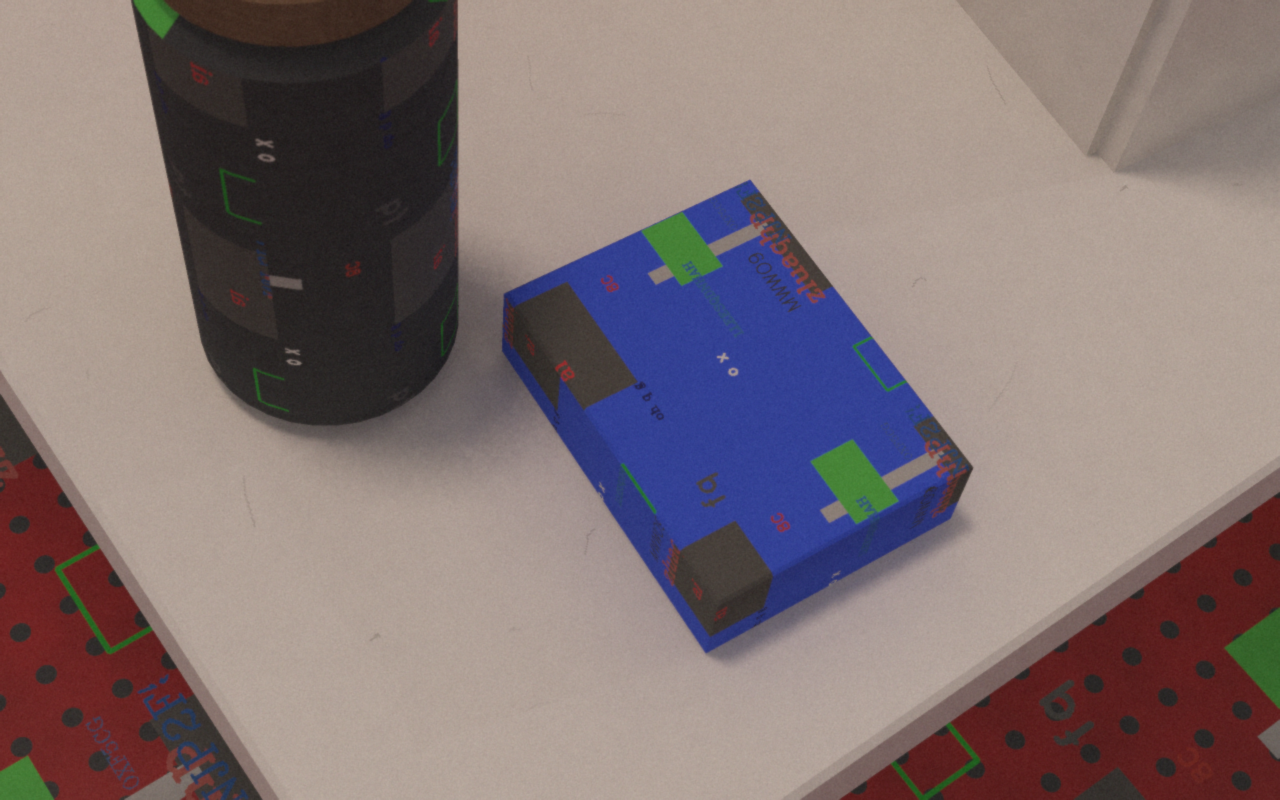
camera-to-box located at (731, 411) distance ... 45.6 centimetres.
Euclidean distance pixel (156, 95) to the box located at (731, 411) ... 14.5 centimetres.
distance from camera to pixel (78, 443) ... 46.9 centimetres.
